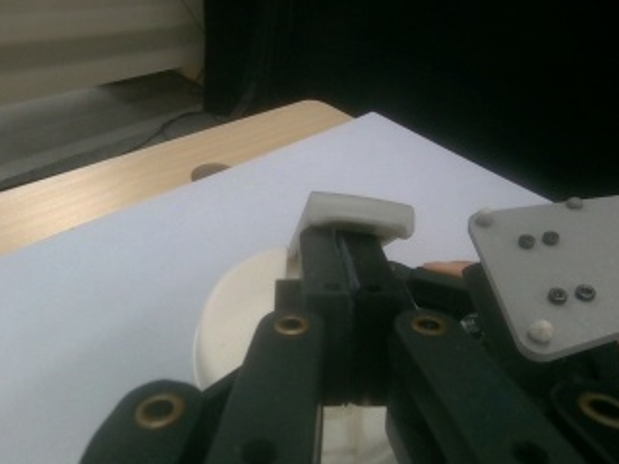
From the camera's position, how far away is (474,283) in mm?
129

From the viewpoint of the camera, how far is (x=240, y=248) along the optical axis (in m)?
0.33

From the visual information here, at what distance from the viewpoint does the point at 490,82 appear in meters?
0.75

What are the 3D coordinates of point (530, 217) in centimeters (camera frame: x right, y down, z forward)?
(7.0, -0.5, 13.6)

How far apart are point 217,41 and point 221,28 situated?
5.4 centimetres

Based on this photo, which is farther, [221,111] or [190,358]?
[221,111]

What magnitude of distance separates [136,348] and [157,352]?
0.043ft

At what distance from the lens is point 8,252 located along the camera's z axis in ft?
1.01

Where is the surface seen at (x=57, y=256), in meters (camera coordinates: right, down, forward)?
(-0.177, 0.017, 0.286)

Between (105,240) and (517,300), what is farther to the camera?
(105,240)

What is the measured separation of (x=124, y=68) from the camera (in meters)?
1.41

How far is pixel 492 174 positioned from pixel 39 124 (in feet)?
5.37

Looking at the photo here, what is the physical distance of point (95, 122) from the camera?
159.8 centimetres

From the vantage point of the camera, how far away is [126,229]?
1.045ft

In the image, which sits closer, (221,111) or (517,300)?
(517,300)

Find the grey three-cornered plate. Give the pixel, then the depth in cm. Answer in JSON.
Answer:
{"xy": [589, 265], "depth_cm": 11.8}

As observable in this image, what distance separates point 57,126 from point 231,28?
0.77 m

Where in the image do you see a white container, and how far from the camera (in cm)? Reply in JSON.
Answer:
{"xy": [244, 310], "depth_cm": 13.8}

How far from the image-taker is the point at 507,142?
762 millimetres

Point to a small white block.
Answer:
(353, 211)
